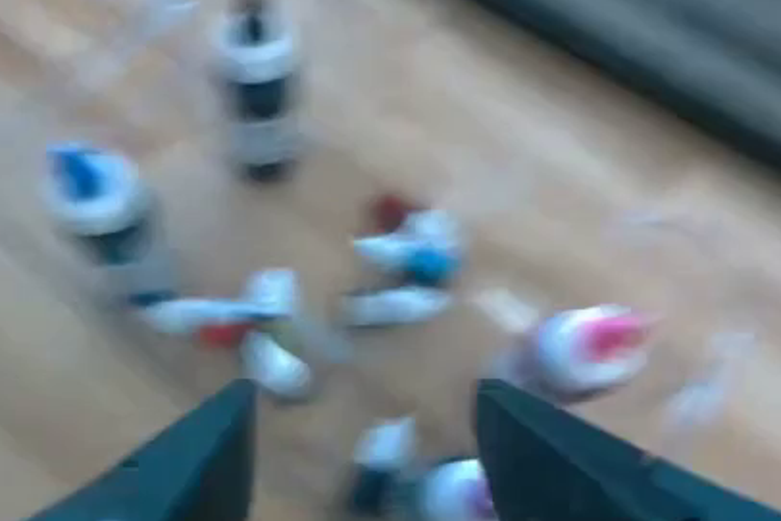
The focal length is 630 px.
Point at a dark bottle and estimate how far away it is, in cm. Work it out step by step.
Pixel: (256, 47)
Edge pixels: (224, 84), (296, 82)
Size in pixels = √((296 − 224)² + (84 − 82)²) = 72 px
Physical size ≈ 3.2 cm
Depth = focal length × physical size ÷ size in pixels = 630 × 3.2 ÷ 72 = 28.0 cm
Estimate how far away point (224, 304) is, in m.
0.306
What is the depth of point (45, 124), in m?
0.343
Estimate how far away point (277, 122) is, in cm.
29.5
